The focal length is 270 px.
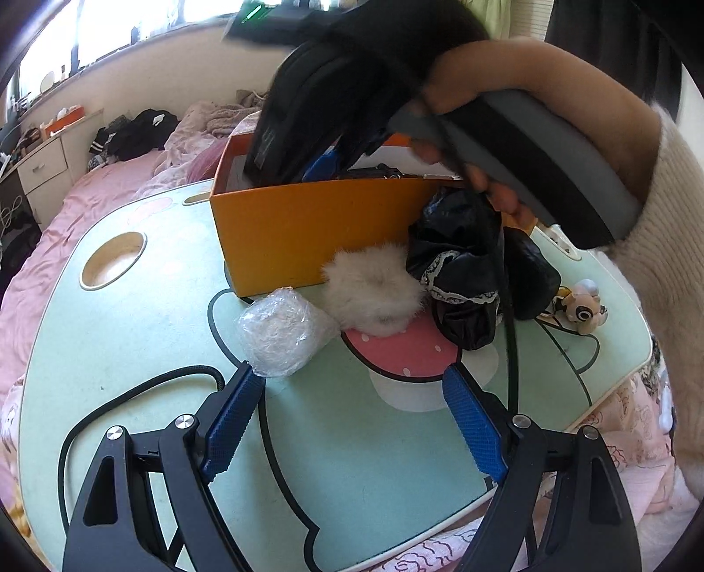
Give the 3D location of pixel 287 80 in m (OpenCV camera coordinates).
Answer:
(-0.020, -0.067, 0.063)

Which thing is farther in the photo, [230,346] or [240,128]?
[240,128]

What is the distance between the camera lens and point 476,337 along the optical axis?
0.130 metres

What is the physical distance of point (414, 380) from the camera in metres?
0.125

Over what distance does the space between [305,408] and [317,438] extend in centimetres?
1.5

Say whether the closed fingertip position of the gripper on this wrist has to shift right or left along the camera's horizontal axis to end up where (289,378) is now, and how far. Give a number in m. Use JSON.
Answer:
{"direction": "left", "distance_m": 0.029}

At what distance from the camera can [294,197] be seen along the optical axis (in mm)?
108

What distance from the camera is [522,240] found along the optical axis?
15.3 centimetres

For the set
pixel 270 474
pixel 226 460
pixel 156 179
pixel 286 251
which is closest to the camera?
pixel 226 460

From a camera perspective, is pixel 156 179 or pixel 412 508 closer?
pixel 412 508

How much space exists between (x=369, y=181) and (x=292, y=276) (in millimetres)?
66

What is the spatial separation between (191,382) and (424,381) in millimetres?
116

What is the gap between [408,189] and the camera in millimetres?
119

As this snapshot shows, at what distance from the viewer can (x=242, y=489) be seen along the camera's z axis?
0.082 meters

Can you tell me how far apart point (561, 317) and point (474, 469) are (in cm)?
14.0

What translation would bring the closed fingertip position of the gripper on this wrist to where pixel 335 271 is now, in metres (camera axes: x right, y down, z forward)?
(-0.008, -0.046, 0.007)

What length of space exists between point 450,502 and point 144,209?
1.146ft

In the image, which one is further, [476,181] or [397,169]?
[397,169]

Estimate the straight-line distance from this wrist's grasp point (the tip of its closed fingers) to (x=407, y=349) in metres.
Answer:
0.031

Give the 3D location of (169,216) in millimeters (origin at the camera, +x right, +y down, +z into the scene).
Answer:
(-173, -74, 208)

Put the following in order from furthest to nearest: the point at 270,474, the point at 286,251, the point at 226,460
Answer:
1. the point at 286,251
2. the point at 270,474
3. the point at 226,460

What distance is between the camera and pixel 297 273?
0.144 metres

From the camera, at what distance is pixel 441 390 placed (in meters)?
0.122

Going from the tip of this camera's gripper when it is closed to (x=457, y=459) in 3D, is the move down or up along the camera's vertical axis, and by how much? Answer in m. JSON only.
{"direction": "down", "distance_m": 0.039}

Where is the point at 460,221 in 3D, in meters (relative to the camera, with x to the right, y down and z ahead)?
(0.050, -0.034, 0.114)

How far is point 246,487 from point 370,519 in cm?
5.2

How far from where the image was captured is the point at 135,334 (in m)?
0.123
